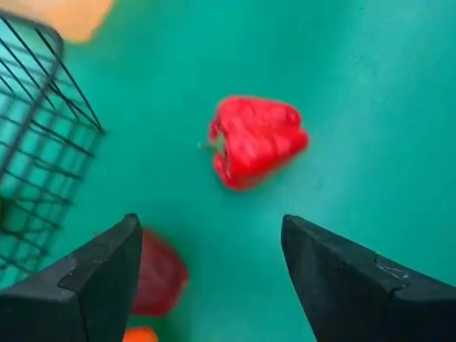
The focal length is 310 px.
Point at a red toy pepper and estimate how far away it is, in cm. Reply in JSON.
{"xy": [259, 138], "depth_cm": 22.0}
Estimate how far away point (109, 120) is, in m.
0.308
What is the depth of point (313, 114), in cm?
27.5
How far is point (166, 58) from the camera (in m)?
0.310
